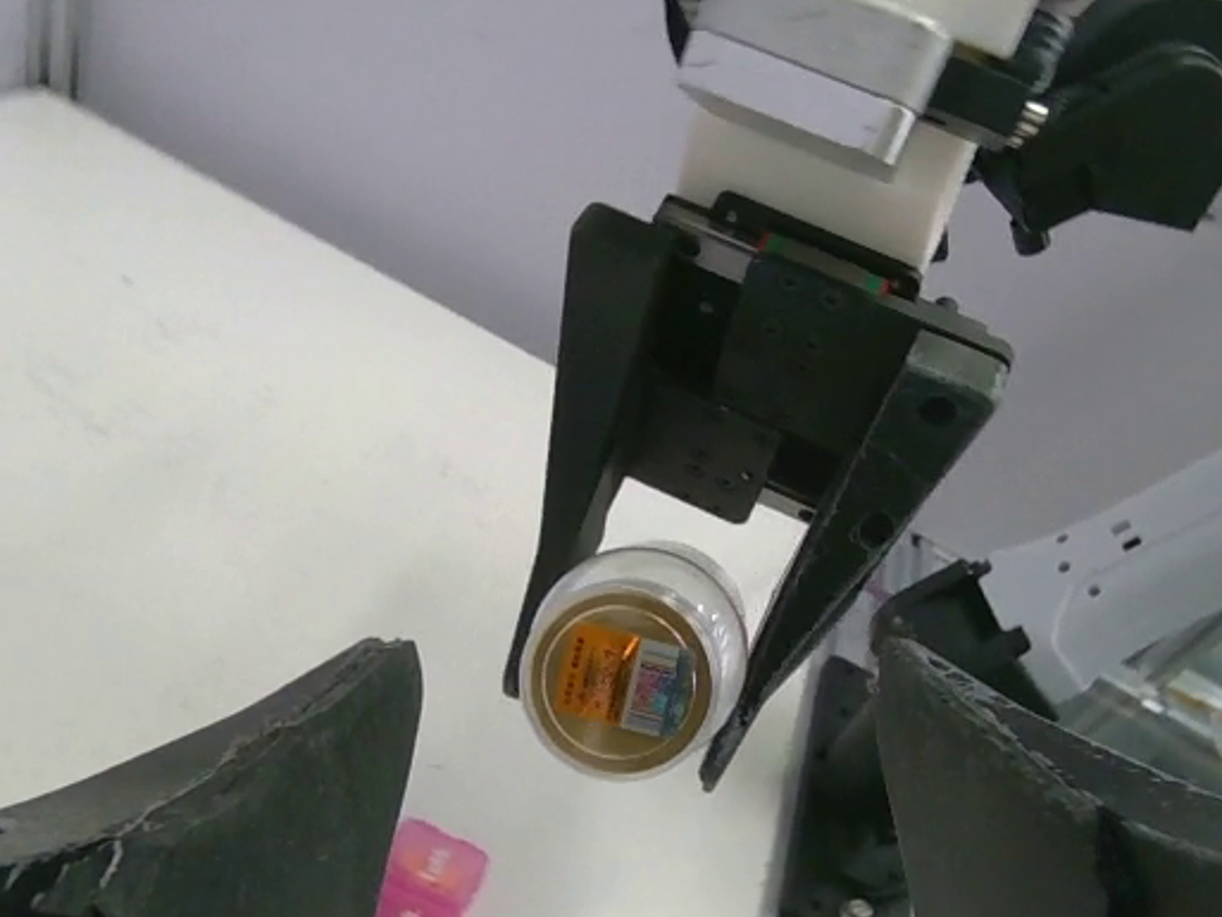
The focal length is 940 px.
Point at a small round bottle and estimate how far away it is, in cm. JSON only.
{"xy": [632, 668], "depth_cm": 18.5}
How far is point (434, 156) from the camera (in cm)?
70.8
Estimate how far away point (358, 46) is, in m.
0.681
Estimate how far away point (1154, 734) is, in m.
0.705
